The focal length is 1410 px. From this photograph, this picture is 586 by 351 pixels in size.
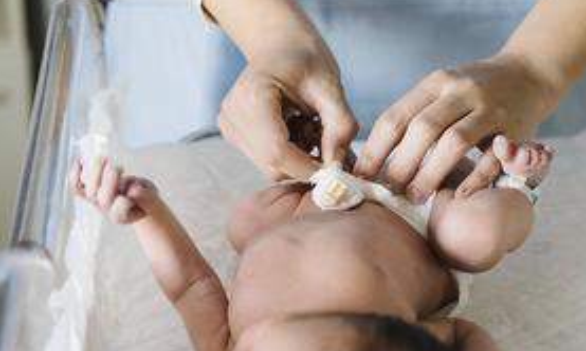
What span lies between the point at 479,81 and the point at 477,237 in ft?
0.36

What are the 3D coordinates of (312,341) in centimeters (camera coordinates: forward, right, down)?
(86, 1, 10)

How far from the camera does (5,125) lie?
2.08 m

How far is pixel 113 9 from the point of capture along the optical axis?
1.20m

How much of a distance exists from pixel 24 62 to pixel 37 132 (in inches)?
42.8

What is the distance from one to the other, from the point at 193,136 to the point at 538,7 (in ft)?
1.05

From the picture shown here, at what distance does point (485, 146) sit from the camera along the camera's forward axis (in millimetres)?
997

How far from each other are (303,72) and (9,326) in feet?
0.97

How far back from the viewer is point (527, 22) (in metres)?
1.07

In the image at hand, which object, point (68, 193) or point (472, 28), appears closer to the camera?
point (68, 193)

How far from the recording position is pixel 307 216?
104cm

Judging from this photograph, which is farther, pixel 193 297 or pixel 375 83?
pixel 375 83

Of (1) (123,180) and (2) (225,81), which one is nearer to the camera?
(1) (123,180)

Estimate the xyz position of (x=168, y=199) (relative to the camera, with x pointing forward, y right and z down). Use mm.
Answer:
(1146, -101, 20)

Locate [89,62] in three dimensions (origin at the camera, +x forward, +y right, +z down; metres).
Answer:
(1.17, -0.17, -0.09)

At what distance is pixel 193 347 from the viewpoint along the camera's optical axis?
981 millimetres

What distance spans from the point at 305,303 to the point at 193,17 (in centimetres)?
33

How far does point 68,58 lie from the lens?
3.60ft

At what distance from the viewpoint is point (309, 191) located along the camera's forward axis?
1.07 m

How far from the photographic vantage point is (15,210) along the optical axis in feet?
3.00

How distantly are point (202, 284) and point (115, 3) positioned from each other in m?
0.31
